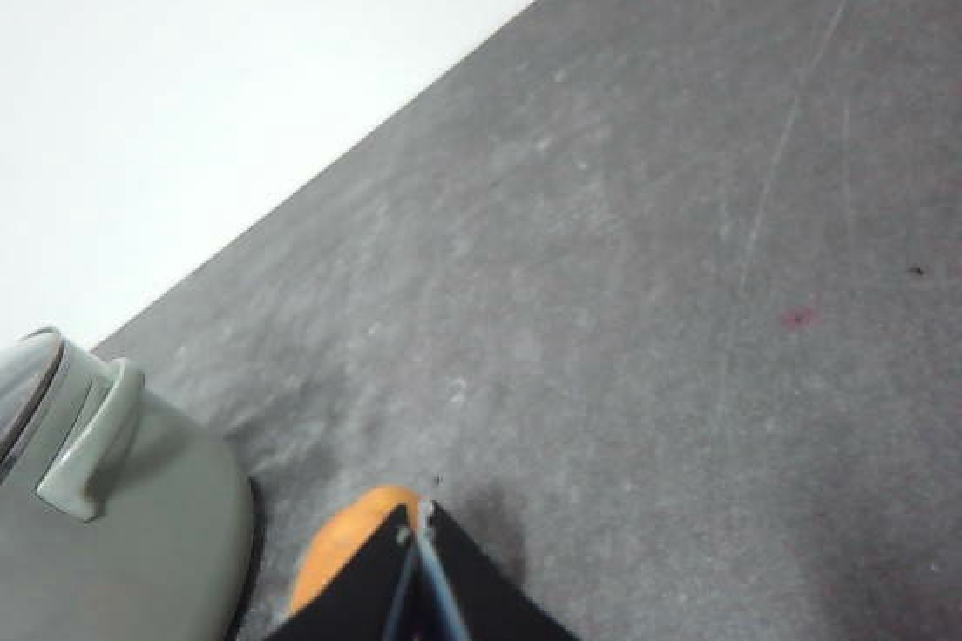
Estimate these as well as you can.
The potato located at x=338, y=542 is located 12.3cm from the end effector's fingertips.
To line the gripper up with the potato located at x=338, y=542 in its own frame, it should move 2.5cm left and 6.9cm down.
